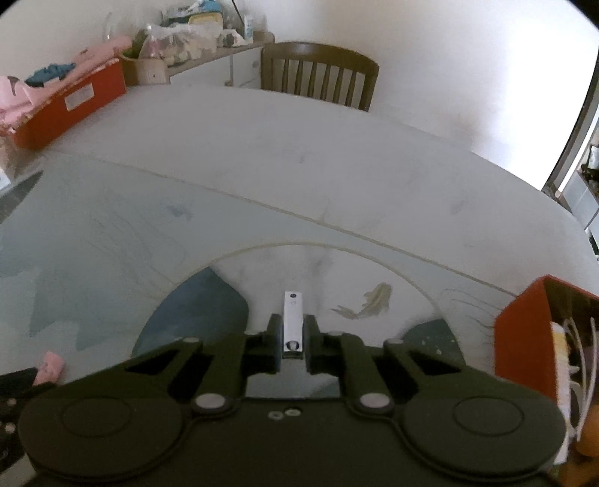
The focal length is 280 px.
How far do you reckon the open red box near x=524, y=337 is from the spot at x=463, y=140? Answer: ~104.4 centimeters
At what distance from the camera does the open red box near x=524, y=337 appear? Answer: ~14.2 centimeters
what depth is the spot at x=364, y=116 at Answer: ~41.3 centimeters
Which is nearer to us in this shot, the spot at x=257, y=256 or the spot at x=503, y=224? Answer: The spot at x=257, y=256
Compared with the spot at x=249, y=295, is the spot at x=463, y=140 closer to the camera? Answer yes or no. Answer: No
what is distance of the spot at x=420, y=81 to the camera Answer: ~80.3 centimeters
